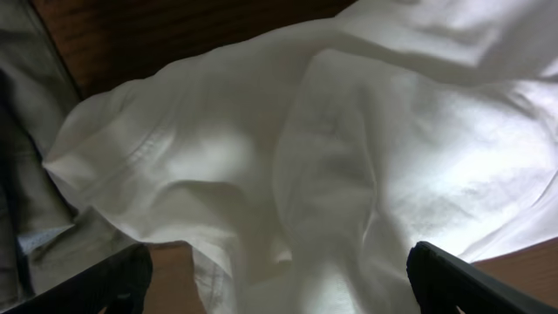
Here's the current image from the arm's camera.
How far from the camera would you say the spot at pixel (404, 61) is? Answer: approx. 5.2 inches
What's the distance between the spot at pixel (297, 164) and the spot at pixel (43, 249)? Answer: approx. 5.3 inches
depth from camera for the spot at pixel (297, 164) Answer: approx. 5.5 inches
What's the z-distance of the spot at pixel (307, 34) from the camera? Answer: approx. 5.0 inches
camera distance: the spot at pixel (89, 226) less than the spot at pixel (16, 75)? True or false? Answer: false
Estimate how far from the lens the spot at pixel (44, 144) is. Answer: approx. 4.9 inches
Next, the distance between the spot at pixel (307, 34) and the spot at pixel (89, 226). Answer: approx. 5.6 inches
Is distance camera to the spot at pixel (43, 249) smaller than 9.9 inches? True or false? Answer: true
